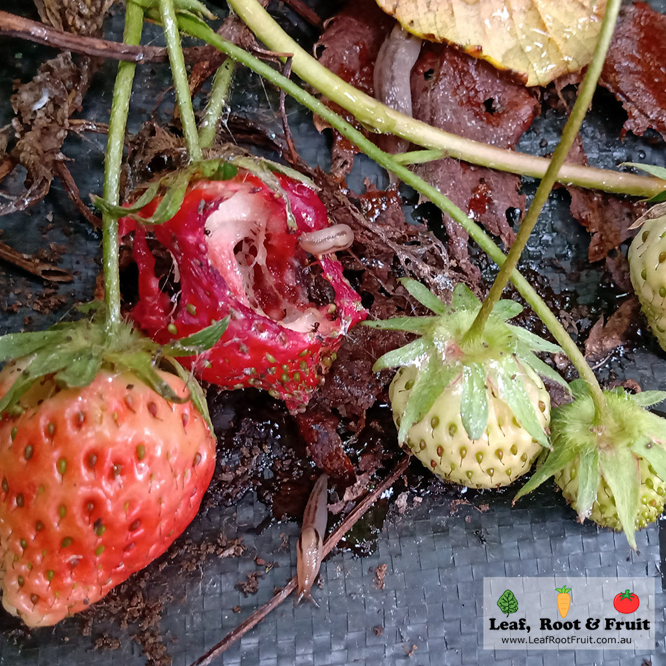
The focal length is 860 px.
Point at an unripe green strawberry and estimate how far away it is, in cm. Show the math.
Position in the image: (469, 390)
Endpoints: (413, 280), (505, 484)
Size in the image = sqrt((505 - 413)^2 + (484 - 280)^2) = 224 px
Real size: about 2.8 cm
Depth = focal length * real size / size in the image = 860 * 2.8 / 224 = 10.8 cm
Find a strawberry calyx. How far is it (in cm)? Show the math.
Position in the image: (468, 359)
Endpoints: (366, 322), (566, 386)
Size in the image = sqrt((566 - 366)^2 + (386 - 322)^2) = 210 px
Real size: about 2.6 cm
Depth = focal length * real size / size in the image = 860 * 2.6 / 210 = 10.6 cm
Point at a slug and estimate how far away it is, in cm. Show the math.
Position in the image: (312, 539)
Endpoints: (296, 605), (322, 474)
Size in the image = sqrt((322 - 296)^2 + (605 - 474)^2) = 134 px
Real size: about 1.9 cm
Depth = focal length * real size / size in the image = 860 * 1.9 / 134 = 12.2 cm
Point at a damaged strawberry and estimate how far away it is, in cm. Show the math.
Position in the image: (246, 276)
Endpoints: (174, 181), (320, 378)
Size in the image = sqrt((320 - 174)^2 + (378 - 181)^2) = 245 px
Real size: about 3.0 cm
Depth = focal length * real size / size in the image = 860 * 3.0 / 245 = 10.5 cm
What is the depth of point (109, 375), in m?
0.10
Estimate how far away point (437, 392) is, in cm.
10.7
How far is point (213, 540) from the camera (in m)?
0.12
